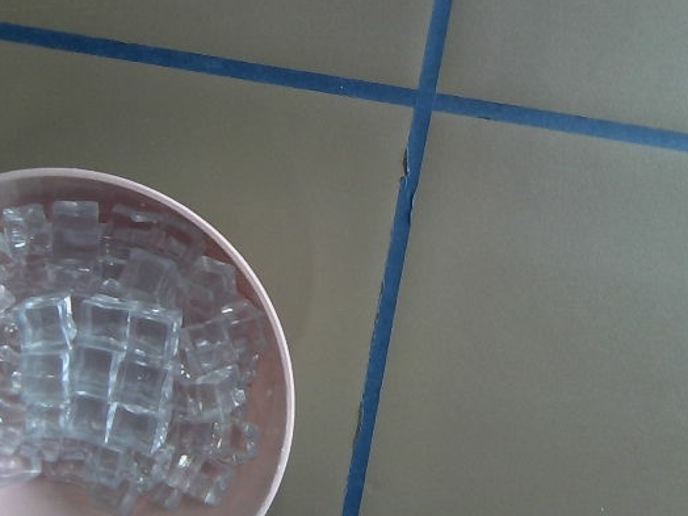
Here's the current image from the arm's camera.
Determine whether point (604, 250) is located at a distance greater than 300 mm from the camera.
Yes
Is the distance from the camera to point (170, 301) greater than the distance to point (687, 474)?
No
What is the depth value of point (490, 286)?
Around 357 mm
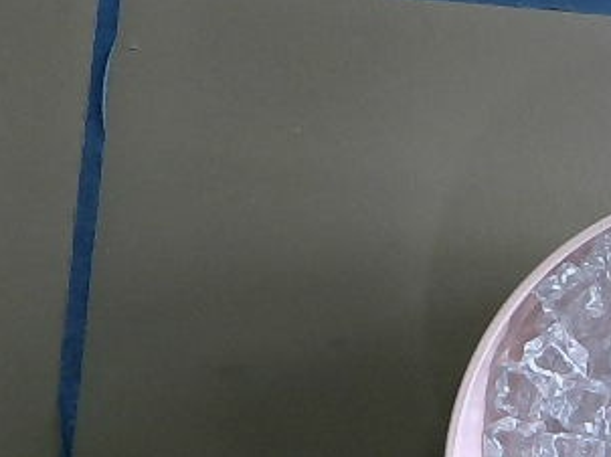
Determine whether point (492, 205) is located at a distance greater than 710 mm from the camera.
No
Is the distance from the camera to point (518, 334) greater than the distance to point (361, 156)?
No
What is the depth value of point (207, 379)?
Around 420 mm
